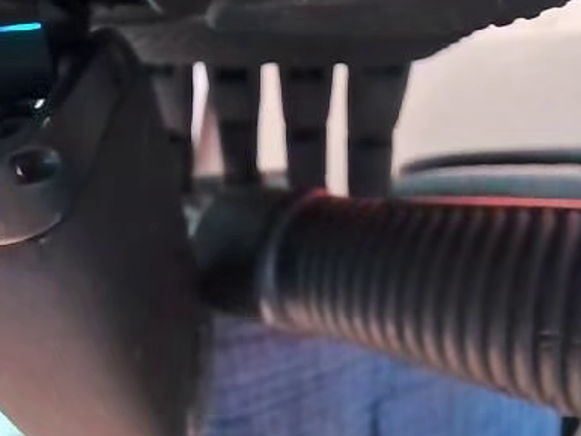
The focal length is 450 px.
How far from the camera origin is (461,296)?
56 mm

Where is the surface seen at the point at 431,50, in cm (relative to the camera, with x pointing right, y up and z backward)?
(2.5, 3.1, -8.6)

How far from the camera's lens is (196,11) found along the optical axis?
6.2 cm

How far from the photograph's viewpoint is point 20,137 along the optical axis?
1.70 inches

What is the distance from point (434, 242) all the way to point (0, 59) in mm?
54

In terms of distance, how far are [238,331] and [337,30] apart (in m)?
0.053

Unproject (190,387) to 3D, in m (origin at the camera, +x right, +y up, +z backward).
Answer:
(-0.017, -0.028, -0.074)

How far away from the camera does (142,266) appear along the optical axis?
59 millimetres

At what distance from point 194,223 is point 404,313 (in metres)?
0.042

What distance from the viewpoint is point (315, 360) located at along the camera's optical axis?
0.298 feet

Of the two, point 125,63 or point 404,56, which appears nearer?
point 125,63

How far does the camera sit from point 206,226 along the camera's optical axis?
0.083 meters

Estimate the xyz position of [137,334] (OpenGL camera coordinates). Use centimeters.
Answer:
(-2.1, -1.6, -6.1)

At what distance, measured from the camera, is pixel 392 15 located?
0.203 ft

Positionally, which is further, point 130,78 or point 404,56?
point 404,56

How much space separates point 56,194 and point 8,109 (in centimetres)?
1.1

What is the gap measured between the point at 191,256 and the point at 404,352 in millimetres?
35

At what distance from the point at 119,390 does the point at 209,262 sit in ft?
0.083

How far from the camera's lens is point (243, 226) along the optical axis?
3.14 inches

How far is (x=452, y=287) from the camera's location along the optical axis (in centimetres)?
5.6

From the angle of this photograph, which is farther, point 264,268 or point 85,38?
point 264,268
